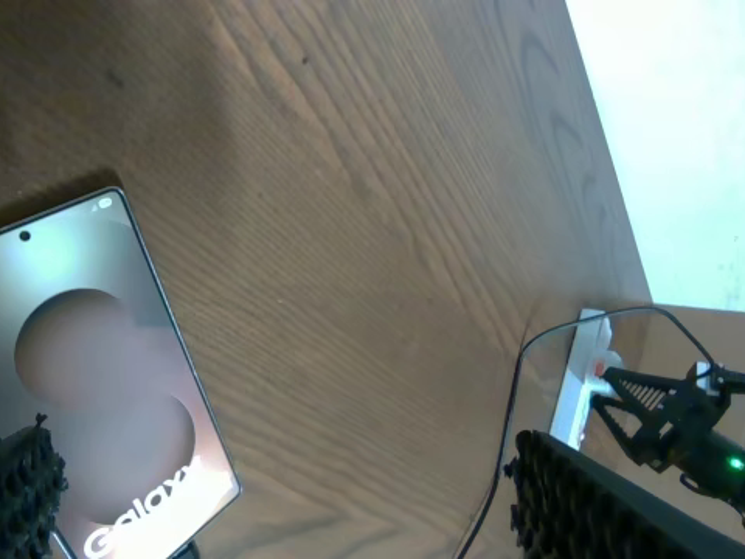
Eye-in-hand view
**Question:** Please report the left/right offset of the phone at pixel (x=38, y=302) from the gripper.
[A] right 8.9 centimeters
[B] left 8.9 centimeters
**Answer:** [B]

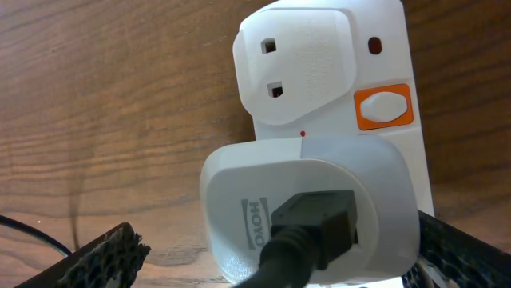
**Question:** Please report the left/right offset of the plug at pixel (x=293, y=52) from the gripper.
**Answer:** right 1.6 centimeters

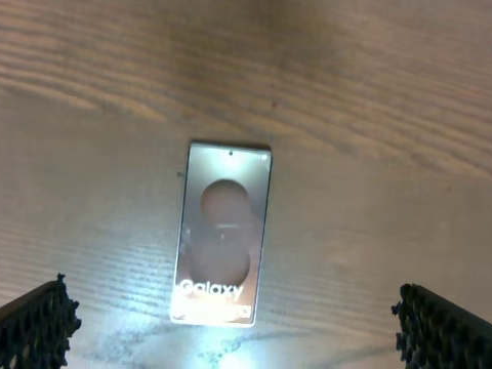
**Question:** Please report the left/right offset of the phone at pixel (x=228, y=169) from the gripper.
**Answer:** left 1.4 centimeters

